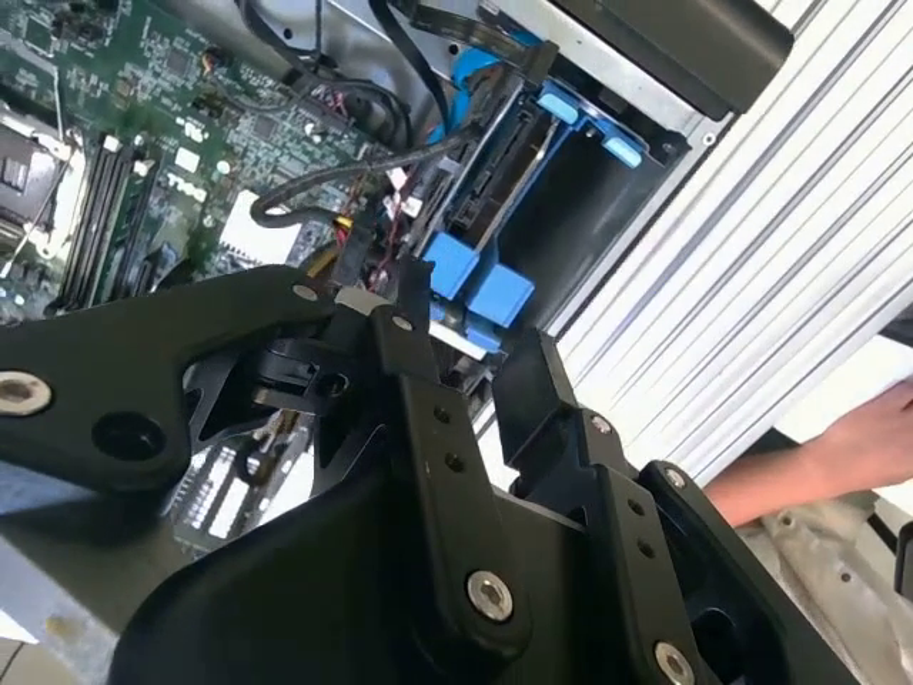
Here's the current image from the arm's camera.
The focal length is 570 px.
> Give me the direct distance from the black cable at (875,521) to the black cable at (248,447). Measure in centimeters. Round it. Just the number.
100
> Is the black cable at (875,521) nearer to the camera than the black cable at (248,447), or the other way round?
black cable at (248,447)
